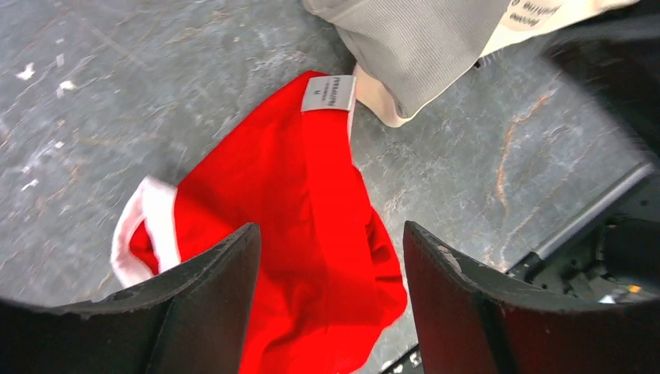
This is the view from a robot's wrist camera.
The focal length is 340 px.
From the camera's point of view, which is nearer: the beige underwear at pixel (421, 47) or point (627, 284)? beige underwear at pixel (421, 47)
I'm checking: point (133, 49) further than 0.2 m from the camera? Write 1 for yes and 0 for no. 1
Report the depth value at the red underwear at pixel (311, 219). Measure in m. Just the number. 0.243
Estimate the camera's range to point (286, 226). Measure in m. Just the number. 0.245
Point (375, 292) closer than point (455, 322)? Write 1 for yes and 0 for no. 0
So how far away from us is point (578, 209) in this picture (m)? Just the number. 0.332
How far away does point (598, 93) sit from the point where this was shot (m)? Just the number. 0.138
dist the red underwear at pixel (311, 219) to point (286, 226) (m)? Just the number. 0.019
